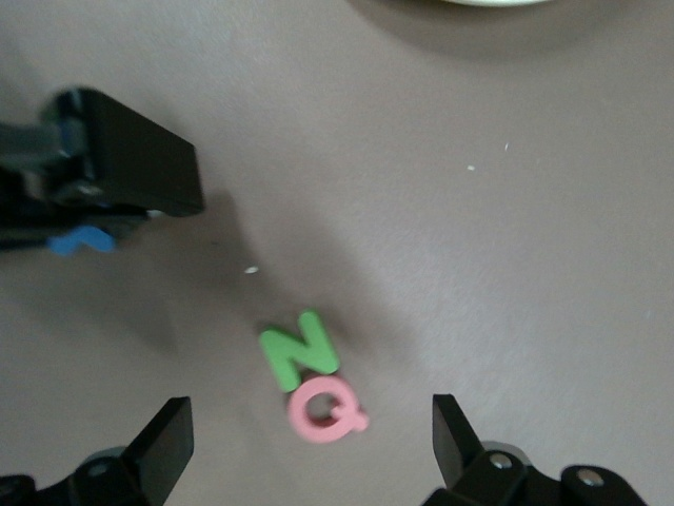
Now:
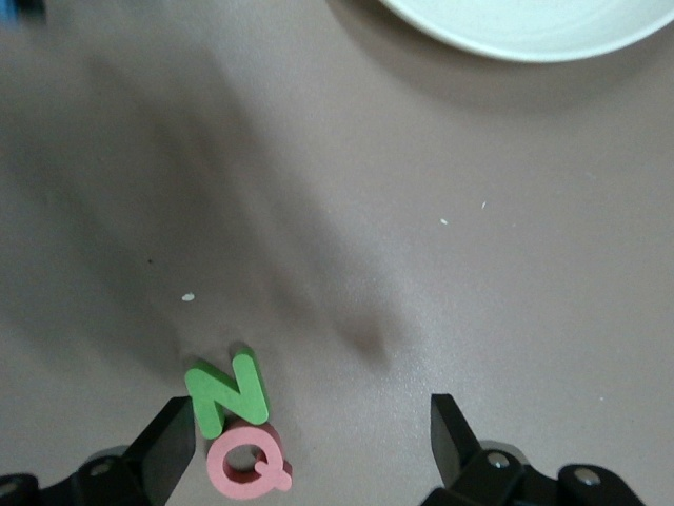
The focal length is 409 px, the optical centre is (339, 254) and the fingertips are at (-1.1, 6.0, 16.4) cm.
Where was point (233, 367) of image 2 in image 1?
[299, 326]
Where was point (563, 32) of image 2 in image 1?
out of view
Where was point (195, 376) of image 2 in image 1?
[268, 338]
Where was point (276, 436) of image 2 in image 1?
[347, 383]
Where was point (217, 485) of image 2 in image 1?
[301, 432]
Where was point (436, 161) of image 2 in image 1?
[455, 114]
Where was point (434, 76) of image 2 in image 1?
[441, 35]
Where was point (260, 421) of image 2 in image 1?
[331, 370]
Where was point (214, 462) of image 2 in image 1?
[295, 412]
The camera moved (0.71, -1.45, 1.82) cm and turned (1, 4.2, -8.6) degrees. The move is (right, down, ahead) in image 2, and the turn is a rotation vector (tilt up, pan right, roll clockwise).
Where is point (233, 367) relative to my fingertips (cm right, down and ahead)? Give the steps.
In image 1: (299, 326)
Lens distortion: small
With the camera's turn undone = (299, 326) rotated by (-1, -4.2, 8.6) degrees = (257, 325)
Parallax in y = 325 - 367 = -42 px
Pixels from centre = 325 - 254 = 71 px
Depth = (focal length · move down - pixels from centre · move ahead) / parallax = (409 · (-1.45) - 71 · 1.82) / (-42) = (-593.05 - 129.22) / (-42) = -722.27 / (-42) = 17.2 cm
Right of the camera = (x - centre x) · depth / focal length = (233 - 339) · 17.2 / 409 = -4.5 cm
Down from the camera = (y - centre y) · depth / focal length = (367 - 254) · 17.2 / 409 = 4.8 cm
Offset = (right, down, depth) - fingertips = (-4.5, 4.8, 17.2) - (-1.1, 6.0, 16.4) = (-3.4, -1.2, 0.8) cm
Is that point where the fingertips would close? maybe
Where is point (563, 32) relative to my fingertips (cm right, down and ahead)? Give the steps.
In image 1: out of view, so can't triangulate
Estimated depth ≈ 16.9 cm
Right of the camera ≈ 9.4 cm
Down from the camera ≈ -9.3 cm
Offset = (right, down, depth) - fingertips = (9.4, -9.3, 16.9) - (-1.1, 6.0, 16.4) = (10.5, -15.3, 0.5) cm
Is that point where the fingertips would close? no
